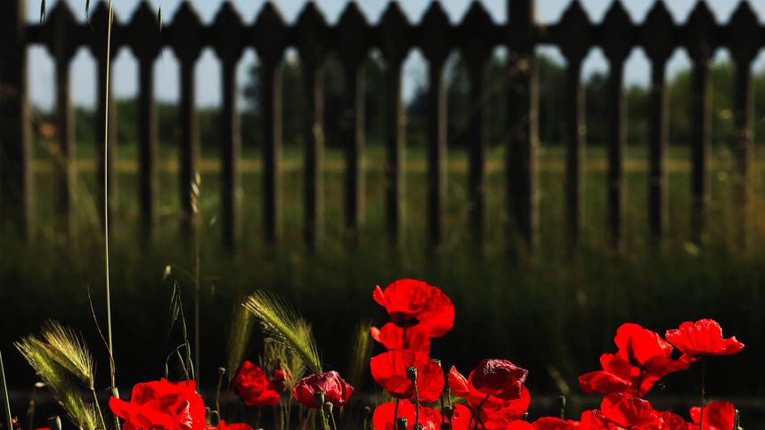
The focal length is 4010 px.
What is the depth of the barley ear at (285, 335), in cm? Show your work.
Edge pixels: (244, 301), (323, 370)
Real size ≈ 14.7 cm
Apparent size = √((323 - 244)² + (370 - 301)²) = 105 px
Distance = focal length · real size / apparent size = 4010 · 14.7 / 105 = 561.4 cm
